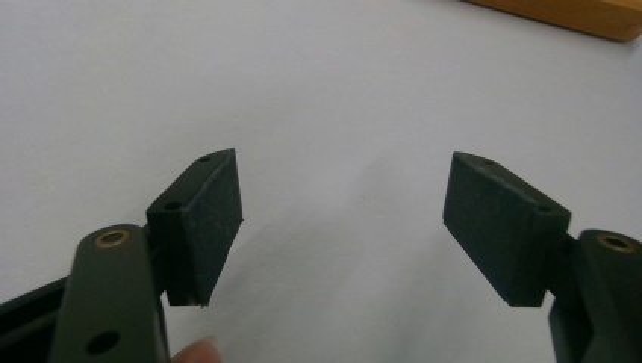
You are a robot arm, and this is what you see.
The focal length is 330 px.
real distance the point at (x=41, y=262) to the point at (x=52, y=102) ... 7.8 cm.
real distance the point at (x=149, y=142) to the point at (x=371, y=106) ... 10.5 cm.
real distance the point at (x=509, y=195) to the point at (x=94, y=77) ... 18.4 cm.
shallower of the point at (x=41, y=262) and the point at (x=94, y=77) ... The point at (x=41, y=262).
